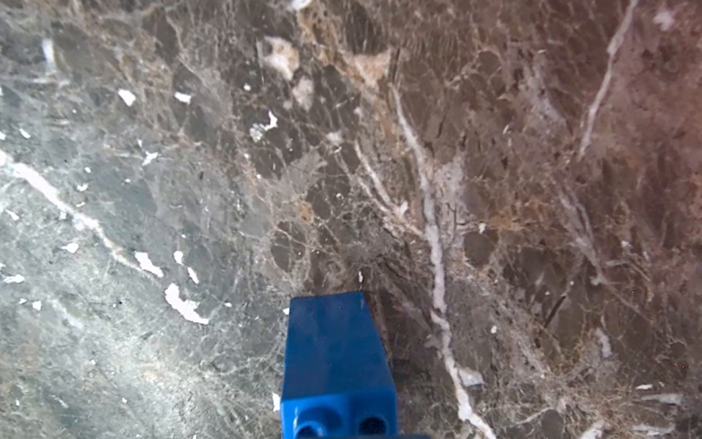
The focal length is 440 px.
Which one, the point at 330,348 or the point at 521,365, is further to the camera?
the point at 521,365

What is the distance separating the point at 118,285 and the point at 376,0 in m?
0.148

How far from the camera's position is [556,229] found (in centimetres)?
19.9

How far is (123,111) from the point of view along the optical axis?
17.2cm

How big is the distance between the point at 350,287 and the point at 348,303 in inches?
0.48

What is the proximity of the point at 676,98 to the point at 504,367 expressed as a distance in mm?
136

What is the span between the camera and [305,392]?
12.1 cm

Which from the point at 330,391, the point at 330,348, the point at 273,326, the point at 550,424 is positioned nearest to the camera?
the point at 330,391

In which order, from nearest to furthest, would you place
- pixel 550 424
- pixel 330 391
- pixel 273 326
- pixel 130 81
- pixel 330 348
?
1. pixel 330 391
2. pixel 330 348
3. pixel 130 81
4. pixel 273 326
5. pixel 550 424

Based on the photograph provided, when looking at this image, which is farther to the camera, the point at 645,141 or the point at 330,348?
the point at 645,141

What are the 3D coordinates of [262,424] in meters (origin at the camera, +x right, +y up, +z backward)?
(-0.040, -0.088, -0.201)

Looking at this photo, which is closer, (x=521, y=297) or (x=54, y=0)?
(x=54, y=0)

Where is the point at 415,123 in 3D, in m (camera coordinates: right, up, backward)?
(0.027, 0.036, -0.185)

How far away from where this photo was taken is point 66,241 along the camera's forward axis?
0.178 m

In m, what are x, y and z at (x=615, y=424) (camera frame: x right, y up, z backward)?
(0.137, -0.099, -0.221)

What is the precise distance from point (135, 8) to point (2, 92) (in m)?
0.056

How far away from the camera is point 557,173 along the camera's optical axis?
195 mm

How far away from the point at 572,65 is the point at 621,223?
7.1 centimetres

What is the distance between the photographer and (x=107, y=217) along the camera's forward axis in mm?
178

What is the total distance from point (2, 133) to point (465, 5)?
18.1 cm

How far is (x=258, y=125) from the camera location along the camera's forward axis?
7.02 inches

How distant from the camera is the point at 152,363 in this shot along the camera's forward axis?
7.49 inches

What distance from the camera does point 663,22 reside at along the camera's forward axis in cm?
18.8
